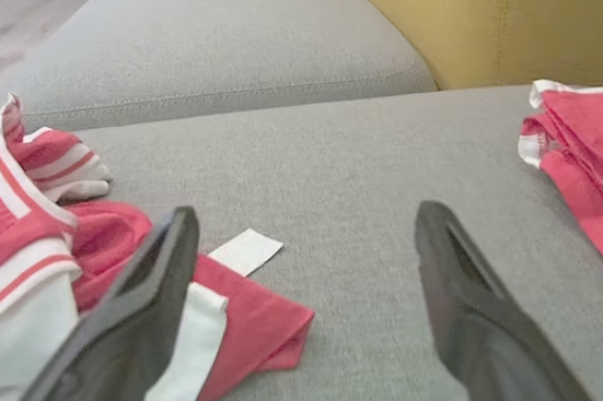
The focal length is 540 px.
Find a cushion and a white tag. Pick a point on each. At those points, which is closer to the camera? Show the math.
Cushion: at (223, 27), depth ≈ 72.0 cm
White tag: at (252, 248), depth ≈ 27.6 cm
Depths: 27.6 < 72.0
Answer: white tag
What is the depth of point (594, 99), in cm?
30.9
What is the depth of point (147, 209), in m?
0.31
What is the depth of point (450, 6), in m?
0.65
